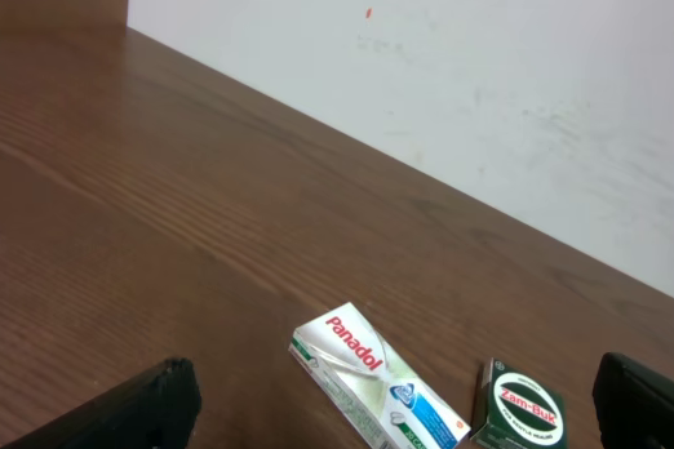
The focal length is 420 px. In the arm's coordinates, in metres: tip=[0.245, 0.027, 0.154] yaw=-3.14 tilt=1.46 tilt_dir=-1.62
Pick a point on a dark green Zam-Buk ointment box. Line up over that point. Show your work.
Dark green Zam-Buk ointment box: at (519, 429)
Going straight down, the gripper lands: below the image
Gap right in the image: about 0.156 m
Gap up in the image: about 0.100 m
Image right, in the arm's axes = (cos(yaw), sin(yaw)) = (cos(-3.14), sin(-3.14)) = (-1.000, -0.002)
Image up, in the arm's axes = (-sin(yaw), cos(yaw)) = (0.002, -1.000)
Move = gap right * image right + gap up * image up = 0.156 * (-1.000, -0.002) + 0.100 * (0.002, -1.000) = (-0.156, -0.100) m
New position = tip + move = (0.245, 0.027) + (-0.156, -0.100) = (0.089, -0.073) m
Distance to move = sqrt((-0.156)^2 + (-0.100)^2) = 0.185 m
Lined up to begin with (within 0.02 m)? 0.185 >= 0.02, so no
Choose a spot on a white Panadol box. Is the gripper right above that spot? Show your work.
White Panadol box: at (411, 427)
Going straight down, the gripper lands: below the image
Gap right in the image: about 0.074 m
Gap up in the image: about 0.079 m
Image right, in the arm's axes = (cos(yaw), sin(yaw)) = (cos(-3.14), sin(-3.14)) = (-1.000, -0.002)
Image up, in the arm's axes = (-sin(yaw), cos(yaw)) = (0.002, -1.000)
Move = gap right * image right + gap up * image up = 0.074 * (-1.000, -0.002) + 0.079 * (0.002, -1.000) = (-0.074, -0.079) m
New position = tip + move = (0.245, 0.027) + (-0.074, -0.079) = (0.171, -0.052) m
Distance to move = sqrt((-0.074)^2 + (-0.079)^2) = 0.108 m
Lined up (within 0.02 m)? 0.108 >= 0.02, so no
